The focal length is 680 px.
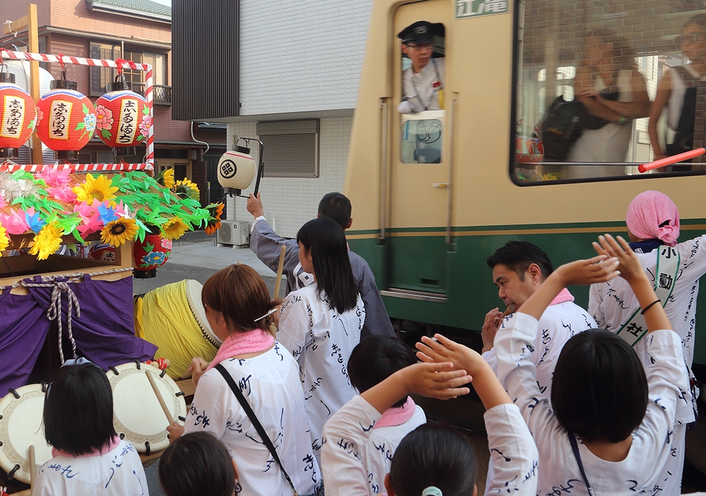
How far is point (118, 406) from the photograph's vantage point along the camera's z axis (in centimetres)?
324

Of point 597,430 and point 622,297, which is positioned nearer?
point 597,430

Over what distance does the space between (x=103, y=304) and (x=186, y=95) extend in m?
12.4

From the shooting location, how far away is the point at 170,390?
351 cm

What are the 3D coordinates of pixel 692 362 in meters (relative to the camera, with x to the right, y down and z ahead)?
(1.56, 0.53, 3.21)

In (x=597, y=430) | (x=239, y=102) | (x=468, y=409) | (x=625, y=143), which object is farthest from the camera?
(x=239, y=102)

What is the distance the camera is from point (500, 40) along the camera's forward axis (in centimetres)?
388

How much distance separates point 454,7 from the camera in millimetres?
4024

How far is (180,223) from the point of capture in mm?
3891

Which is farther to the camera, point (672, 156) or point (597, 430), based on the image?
point (672, 156)

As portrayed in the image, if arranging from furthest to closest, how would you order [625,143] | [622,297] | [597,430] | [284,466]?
1. [625,143]
2. [622,297]
3. [284,466]
4. [597,430]

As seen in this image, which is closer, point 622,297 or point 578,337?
point 578,337

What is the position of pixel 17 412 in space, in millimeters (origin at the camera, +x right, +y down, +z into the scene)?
(-1494, 733, 2930)

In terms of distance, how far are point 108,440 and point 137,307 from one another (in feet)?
6.81

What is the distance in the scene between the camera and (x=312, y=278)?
3.31 metres

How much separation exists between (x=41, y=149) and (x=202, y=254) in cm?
1091

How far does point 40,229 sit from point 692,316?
9.82 ft

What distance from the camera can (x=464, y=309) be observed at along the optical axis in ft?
13.4

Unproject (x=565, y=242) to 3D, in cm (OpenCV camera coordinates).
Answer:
(115, -3, 373)

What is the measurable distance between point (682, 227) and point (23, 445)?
3237 mm

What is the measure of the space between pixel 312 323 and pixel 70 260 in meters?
1.98

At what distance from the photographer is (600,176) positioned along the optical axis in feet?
12.0

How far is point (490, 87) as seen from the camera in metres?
3.92
